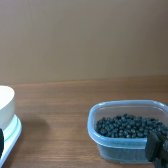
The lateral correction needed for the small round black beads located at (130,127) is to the right.
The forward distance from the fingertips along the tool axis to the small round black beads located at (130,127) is 15.0 cm.
